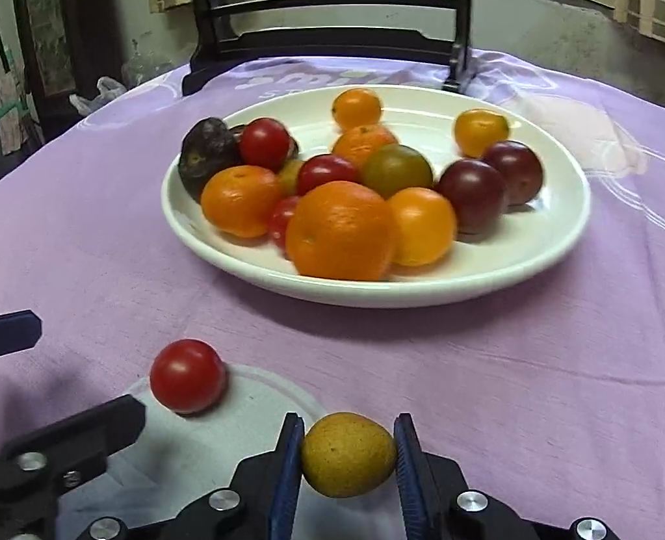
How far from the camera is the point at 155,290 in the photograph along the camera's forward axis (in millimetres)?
206

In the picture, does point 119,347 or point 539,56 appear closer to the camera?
point 119,347

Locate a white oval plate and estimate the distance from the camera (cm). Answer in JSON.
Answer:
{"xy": [512, 248], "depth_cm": 19.5}

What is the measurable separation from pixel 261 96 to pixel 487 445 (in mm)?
385

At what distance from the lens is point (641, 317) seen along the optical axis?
0.540 feet

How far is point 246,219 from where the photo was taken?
196 mm

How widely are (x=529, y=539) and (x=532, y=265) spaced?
0.11 meters

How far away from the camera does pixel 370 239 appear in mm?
150

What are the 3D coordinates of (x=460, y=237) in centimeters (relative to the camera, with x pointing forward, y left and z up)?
(20.7, -6.8, 1.8)

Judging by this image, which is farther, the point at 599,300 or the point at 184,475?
the point at 599,300

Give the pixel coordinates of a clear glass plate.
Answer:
(201, 453)

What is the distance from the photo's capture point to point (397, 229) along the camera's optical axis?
174mm

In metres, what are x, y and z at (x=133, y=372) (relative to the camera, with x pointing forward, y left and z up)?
(0.169, 0.095, -0.045)

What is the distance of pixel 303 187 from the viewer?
206mm

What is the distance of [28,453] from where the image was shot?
0.07m

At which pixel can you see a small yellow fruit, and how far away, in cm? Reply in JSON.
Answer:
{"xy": [348, 454], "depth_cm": 9.7}

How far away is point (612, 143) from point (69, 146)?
0.57 metres

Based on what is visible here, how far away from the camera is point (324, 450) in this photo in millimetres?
99

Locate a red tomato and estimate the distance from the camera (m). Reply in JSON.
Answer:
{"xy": [186, 376], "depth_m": 0.141}

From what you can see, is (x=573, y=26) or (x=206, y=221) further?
(x=573, y=26)

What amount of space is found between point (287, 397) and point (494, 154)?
0.17 metres
